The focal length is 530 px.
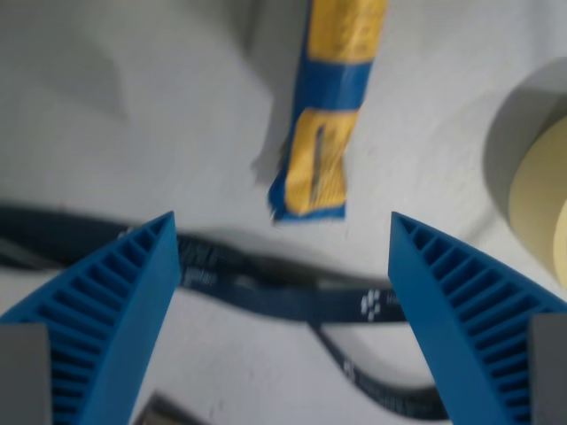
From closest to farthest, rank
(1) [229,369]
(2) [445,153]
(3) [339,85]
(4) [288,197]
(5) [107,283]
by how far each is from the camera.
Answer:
(5) [107,283] → (3) [339,85] → (4) [288,197] → (2) [445,153] → (1) [229,369]

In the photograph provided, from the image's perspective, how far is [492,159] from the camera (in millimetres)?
281

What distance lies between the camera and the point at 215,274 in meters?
0.285

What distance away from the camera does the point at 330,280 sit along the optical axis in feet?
0.998

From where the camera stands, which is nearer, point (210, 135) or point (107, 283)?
point (107, 283)

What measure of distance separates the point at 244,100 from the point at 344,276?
0.371 feet

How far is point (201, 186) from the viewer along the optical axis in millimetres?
281

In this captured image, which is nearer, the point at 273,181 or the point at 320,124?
the point at 320,124

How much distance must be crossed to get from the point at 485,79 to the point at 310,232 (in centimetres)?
11.7

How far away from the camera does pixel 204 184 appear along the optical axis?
0.920ft

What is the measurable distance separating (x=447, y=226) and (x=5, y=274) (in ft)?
0.799

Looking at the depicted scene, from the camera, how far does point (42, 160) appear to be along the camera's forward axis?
273 millimetres

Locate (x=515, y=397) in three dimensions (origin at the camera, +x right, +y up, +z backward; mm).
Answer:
(39, -31, -92)

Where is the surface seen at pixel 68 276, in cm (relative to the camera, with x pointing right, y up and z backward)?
(-4.4, -1.2, -10.9)

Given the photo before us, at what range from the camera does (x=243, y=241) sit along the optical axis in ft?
0.963

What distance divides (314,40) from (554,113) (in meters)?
0.133

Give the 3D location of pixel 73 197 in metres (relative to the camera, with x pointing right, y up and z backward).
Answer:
(-0.111, 0.011, -0.281)

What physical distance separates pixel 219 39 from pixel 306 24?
45mm

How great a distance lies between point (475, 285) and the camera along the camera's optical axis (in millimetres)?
114

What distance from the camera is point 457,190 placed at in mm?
287

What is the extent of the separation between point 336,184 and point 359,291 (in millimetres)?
72

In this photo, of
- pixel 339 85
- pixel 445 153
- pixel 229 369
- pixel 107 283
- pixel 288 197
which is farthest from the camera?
pixel 229 369

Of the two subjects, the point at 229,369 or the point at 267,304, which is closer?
the point at 267,304
